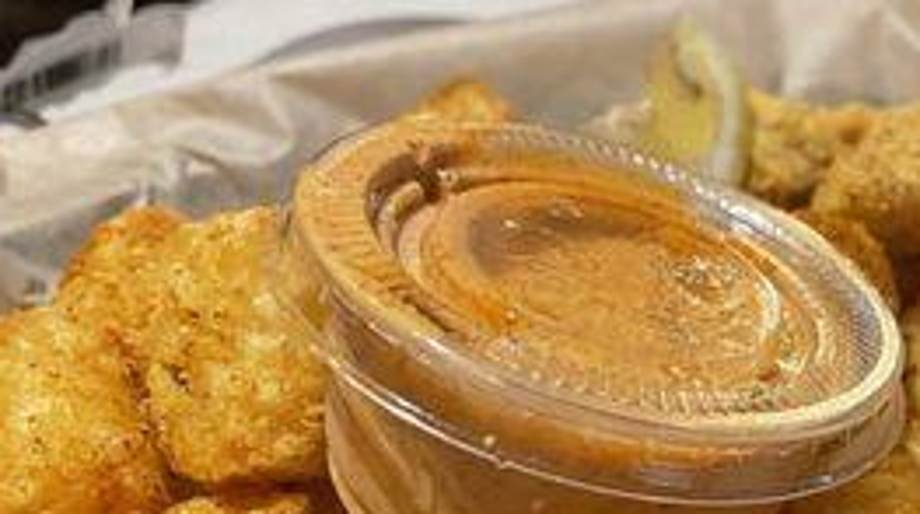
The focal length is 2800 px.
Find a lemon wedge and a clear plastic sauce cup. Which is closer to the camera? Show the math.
Lemon wedge: at (694, 106), depth ≈ 37.9 cm
Clear plastic sauce cup: at (578, 358), depth ≈ 29.2 cm
Compare the depths: 29.2 < 37.9
Closer to the camera: clear plastic sauce cup
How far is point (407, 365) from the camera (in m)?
0.29
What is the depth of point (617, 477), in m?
0.28
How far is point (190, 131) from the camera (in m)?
0.39
